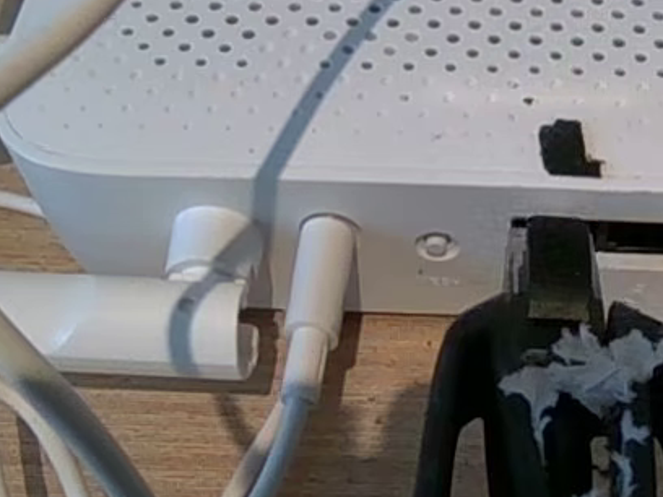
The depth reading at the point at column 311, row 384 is 14.5 cm.
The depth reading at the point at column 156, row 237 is 16.8 cm.
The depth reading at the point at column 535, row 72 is 15.9 cm.
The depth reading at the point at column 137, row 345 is 15.1 cm.
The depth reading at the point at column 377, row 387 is 17.1 cm.
